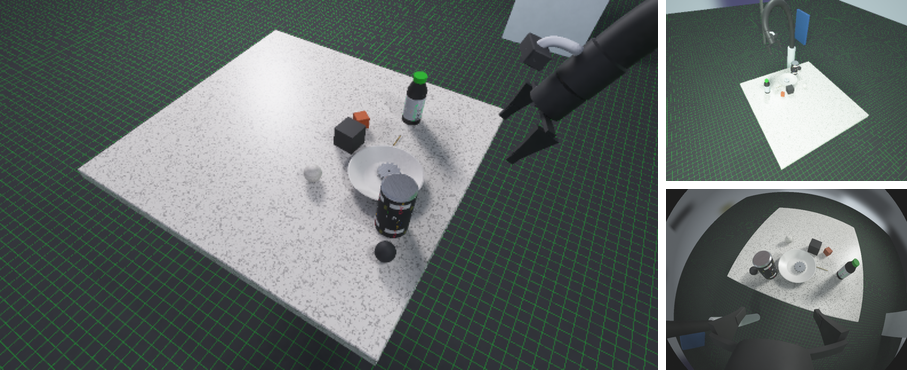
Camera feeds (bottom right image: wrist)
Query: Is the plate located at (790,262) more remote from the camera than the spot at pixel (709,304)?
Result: Nope.
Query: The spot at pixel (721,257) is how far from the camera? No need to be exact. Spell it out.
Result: One thousand two hundred fifty-eight millimetres.
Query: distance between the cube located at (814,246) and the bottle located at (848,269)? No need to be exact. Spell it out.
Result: One hundred seventy-one millimetres.
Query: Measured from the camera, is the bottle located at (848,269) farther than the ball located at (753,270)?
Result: Nope.
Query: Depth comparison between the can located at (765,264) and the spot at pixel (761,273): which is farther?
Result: The spot at pixel (761,273).
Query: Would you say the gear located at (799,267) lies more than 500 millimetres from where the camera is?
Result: Nope.
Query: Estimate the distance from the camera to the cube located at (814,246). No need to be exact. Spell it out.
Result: Three hundred thirty-four millimetres.
